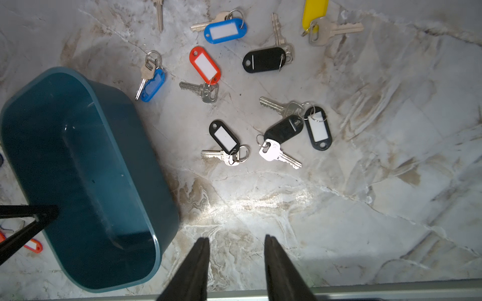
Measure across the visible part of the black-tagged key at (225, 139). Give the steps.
Real size: about 4.8 cm
Opposite edges: (211, 122), (236, 151)
Size in the image = sqrt((236 - 211)^2 + (151 - 122)^2) = 38 px
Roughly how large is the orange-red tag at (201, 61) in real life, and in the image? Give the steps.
Real size: about 4.9 cm
Opposite edges: (192, 49), (217, 82)
Size in the image = sqrt((217 - 192)^2 + (82 - 49)^2) = 41 px
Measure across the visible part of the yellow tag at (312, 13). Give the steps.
Real size: about 2.0 cm
Opposite edges: (303, 12), (323, 16)
Size in the image = sqrt((323 - 303)^2 + (16 - 12)^2) = 20 px
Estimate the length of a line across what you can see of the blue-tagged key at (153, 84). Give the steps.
Real size: about 4.7 cm
Opposite edges: (142, 100), (163, 71)
Size in the image = sqrt((163 - 142)^2 + (100 - 71)^2) = 36 px
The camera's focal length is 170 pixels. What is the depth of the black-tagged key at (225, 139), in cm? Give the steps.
Distance = focal length * real size / size in the image = 170 * 4.8 / 38 = 21.5 cm
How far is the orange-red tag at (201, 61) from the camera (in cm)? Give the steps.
Distance = focal length * real size / size in the image = 170 * 4.9 / 41 = 20.3 cm
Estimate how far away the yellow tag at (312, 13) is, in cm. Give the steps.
Distance = focal length * real size / size in the image = 170 * 2.0 / 20 = 17.0 cm
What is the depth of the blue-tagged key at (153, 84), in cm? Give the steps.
Distance = focal length * real size / size in the image = 170 * 4.7 / 36 = 22.2 cm
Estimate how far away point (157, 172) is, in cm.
22.8
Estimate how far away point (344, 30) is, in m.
0.174
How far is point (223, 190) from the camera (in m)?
0.230
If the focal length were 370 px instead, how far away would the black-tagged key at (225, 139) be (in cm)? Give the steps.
Distance = focal length * real size / size in the image = 370 * 4.8 / 38 = 46.7 cm
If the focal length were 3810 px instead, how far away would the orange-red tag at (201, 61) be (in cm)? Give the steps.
Distance = focal length * real size / size in the image = 3810 * 4.9 / 41 = 455.3 cm
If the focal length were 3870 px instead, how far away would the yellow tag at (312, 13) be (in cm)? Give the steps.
Distance = focal length * real size / size in the image = 3870 * 2.0 / 20 = 387.0 cm
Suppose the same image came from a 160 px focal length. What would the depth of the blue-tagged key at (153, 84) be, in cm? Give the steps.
Distance = focal length * real size / size in the image = 160 * 4.7 / 36 = 20.9 cm
